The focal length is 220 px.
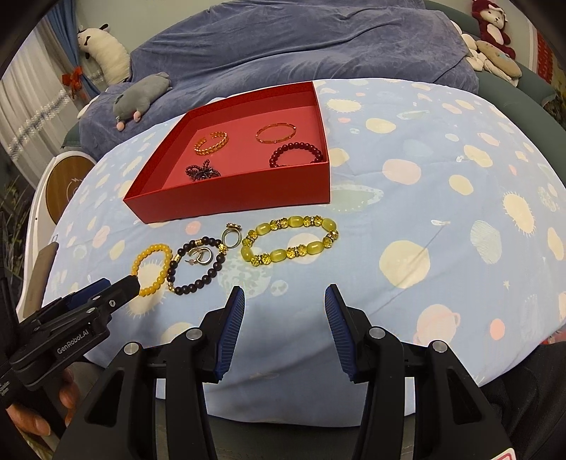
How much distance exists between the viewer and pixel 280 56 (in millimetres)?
818

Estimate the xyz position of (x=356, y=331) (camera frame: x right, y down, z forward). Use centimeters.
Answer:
(3.0, 3.8, 8.1)

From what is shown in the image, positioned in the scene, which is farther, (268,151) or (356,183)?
(268,151)

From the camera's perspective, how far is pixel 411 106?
0.299 metres

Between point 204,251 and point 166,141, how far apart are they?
0.219 meters

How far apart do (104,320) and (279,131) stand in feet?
1.047

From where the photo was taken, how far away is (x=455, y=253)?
151mm

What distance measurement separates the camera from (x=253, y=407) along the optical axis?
12.3cm

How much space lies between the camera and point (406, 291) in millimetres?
146

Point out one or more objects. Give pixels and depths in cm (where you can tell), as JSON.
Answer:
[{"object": "red box", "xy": [241, 193], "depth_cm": 20.3}, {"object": "ring", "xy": [231, 238]}, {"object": "orange bead bracelet", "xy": [152, 269]}, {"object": "dark bead bracelet", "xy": [195, 265]}, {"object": "yellow-green bracelet", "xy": [288, 241]}]

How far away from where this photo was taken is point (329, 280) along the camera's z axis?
168 mm

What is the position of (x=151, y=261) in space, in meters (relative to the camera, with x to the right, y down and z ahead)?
(-0.152, 0.027, 0.218)

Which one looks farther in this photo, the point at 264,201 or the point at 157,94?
the point at 157,94

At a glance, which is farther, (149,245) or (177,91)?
(177,91)

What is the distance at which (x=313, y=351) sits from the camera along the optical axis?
14.0cm

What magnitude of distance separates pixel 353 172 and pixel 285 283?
0.143 m

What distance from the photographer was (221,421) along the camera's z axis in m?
0.120

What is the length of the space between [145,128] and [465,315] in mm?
1279
